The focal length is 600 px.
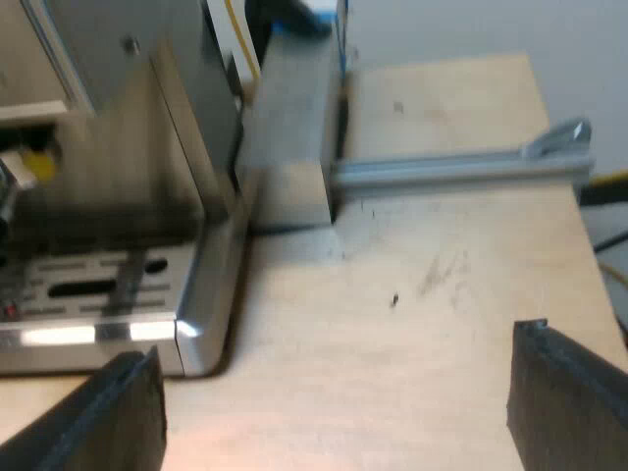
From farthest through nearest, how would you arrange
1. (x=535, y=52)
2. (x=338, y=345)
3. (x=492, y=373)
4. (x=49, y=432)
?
(x=535, y=52)
(x=338, y=345)
(x=492, y=373)
(x=49, y=432)

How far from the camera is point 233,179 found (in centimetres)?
53.3

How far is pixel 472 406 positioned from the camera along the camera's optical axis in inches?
16.17

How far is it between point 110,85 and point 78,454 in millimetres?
296

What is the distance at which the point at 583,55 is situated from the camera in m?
1.218

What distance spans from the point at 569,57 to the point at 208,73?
96.4 centimetres

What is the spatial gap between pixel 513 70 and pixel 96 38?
535 mm

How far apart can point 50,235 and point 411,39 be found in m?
0.912

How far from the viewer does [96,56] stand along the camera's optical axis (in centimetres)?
32.0

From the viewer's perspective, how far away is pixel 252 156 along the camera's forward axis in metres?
0.530

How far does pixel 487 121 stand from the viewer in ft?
2.131

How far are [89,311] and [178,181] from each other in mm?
125

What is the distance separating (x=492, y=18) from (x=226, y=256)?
0.929 meters

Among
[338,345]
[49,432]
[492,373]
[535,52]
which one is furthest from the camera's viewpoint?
[535,52]

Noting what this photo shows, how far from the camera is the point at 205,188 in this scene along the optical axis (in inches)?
19.70

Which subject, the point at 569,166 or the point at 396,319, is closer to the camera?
the point at 396,319

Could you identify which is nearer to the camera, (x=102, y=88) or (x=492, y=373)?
(x=102, y=88)

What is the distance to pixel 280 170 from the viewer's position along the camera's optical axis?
52.0cm

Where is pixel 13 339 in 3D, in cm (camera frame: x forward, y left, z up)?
(45.0, 23.0, -6.9)

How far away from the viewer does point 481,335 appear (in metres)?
0.452

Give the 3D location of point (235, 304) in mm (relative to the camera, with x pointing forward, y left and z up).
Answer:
(511, 75, -50)

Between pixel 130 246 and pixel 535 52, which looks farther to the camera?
pixel 535 52

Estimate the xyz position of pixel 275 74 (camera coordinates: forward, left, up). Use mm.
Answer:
(638, 51, 183)
